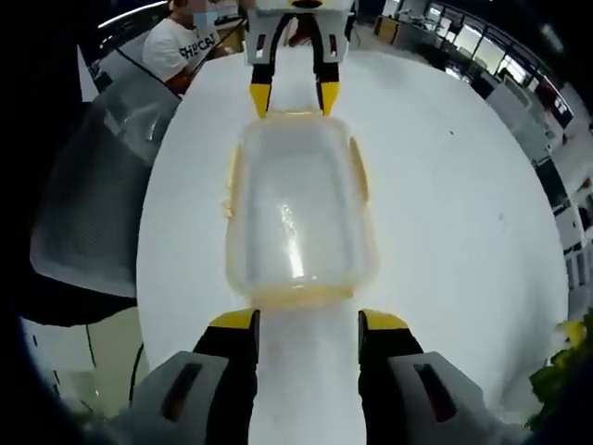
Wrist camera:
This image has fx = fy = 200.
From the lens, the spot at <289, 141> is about 265 millimeters away.
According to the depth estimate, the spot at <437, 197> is 237 millimeters from the camera.
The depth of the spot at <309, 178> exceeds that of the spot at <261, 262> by 40 millimeters.
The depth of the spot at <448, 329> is 167 millimeters.
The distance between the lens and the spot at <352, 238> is 212 millimeters.
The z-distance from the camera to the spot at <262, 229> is 214 millimeters.
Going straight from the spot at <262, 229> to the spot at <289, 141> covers 138 millimeters.
